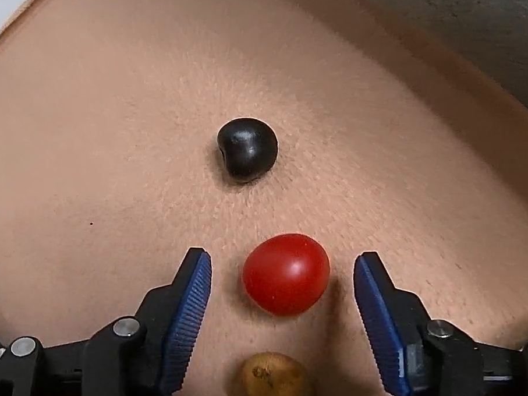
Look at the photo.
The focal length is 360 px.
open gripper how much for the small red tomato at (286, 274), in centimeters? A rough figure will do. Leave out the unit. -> 3
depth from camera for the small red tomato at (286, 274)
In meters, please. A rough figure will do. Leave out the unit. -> 0.12
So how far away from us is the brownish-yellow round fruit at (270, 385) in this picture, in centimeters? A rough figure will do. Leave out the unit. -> 11
